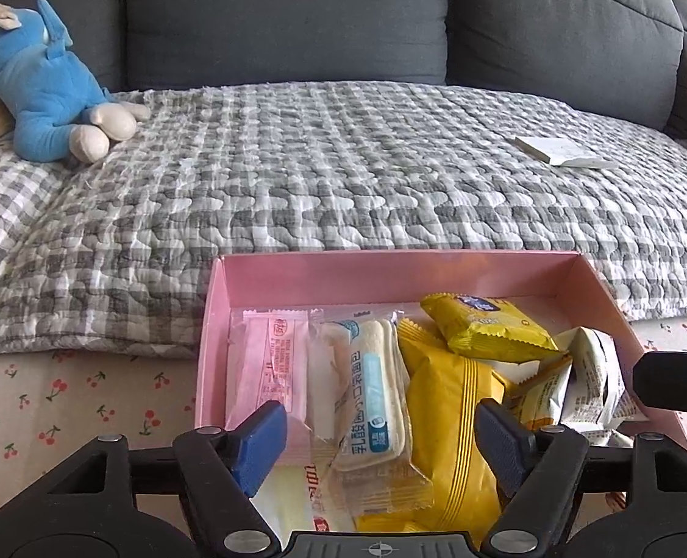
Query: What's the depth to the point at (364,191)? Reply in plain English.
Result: The camera is separated from the point at (364,191) by 14.1 in.
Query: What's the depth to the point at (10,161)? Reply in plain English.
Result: The camera is separated from the point at (10,161) by 16.9 in.
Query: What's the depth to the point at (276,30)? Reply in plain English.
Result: The camera is separated from the point at (276,30) by 25.2 in.
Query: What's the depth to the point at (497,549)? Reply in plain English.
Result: The camera is separated from the point at (497,549) by 2.2 in.
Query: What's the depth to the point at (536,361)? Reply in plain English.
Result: The camera is separated from the point at (536,361) by 8.9 in.
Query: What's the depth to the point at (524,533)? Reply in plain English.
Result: The camera is separated from the point at (524,533) by 2.2 in.
